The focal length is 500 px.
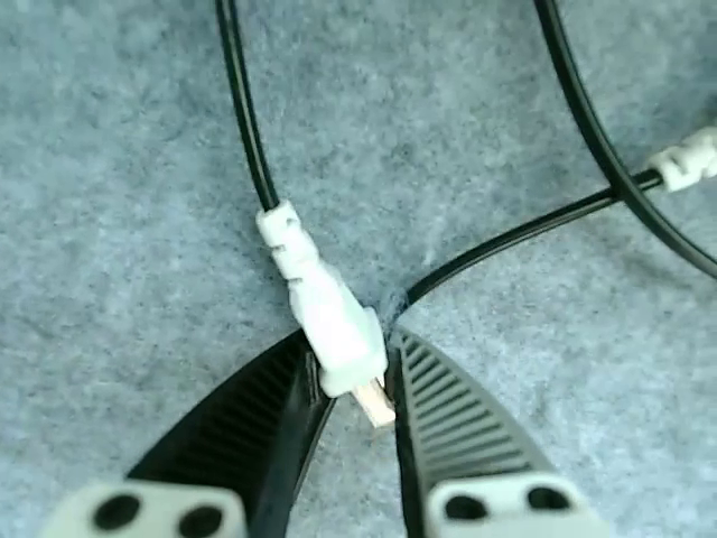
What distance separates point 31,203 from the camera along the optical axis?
0.360ft

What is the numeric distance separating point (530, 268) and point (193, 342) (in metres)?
0.082

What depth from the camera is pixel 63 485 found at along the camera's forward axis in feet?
0.455

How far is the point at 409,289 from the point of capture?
0.119 meters

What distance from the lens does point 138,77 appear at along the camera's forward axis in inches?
3.98

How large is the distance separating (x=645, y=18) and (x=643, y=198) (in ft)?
0.115

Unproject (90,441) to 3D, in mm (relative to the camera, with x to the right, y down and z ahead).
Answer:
(-71, 45, 133)

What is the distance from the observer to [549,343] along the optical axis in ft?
0.410

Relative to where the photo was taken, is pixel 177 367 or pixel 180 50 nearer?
pixel 180 50

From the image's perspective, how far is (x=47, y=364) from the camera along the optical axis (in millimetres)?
124

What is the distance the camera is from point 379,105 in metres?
0.104

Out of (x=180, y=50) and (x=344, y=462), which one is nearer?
(x=180, y=50)

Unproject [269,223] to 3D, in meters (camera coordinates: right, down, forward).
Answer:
(-0.018, -0.009, 0.100)

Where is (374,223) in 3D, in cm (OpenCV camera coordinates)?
(0.3, -1.0, 11.3)

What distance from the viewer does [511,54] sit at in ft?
0.331

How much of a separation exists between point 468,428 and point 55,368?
0.329ft

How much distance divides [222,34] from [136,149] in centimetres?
3.0

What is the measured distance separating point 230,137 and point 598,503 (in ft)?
0.455

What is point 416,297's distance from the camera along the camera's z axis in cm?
11.9

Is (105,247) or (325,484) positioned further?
(325,484)
